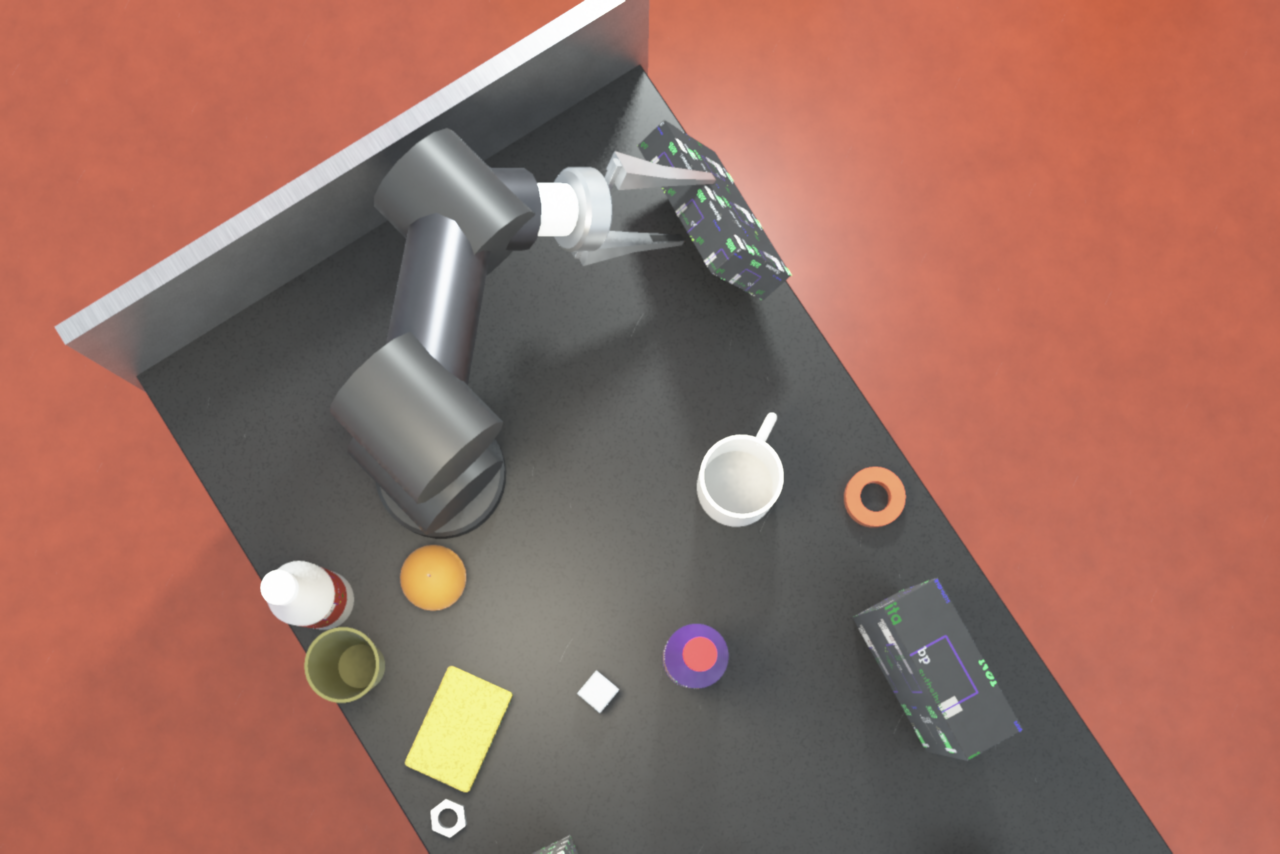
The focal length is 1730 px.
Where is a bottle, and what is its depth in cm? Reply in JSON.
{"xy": [308, 595], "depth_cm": 159.1}
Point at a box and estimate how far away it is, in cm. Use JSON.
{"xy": [937, 672], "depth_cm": 153.5}
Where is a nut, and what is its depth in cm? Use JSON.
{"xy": [437, 822], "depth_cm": 171.4}
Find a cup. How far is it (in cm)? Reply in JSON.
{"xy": [343, 665], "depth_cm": 175.0}
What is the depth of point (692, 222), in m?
1.680
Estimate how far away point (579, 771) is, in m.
1.739
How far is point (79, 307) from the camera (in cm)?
268.3
